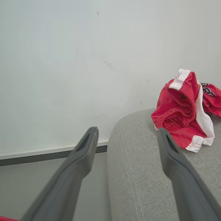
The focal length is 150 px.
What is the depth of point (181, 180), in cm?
7.0
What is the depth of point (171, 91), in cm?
29.9
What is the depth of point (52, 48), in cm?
50.5
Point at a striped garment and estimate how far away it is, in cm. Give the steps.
Position in the image: (188, 113)
Edges: (161, 90), (213, 127)
Size in the image = sqrt((213 - 161)**2 + (127 - 90)**2) = 64 px
True size ~ 13.1 cm
Depth = focal length * true size / size in the image = 150 * 13.1 / 64 = 30.7 cm
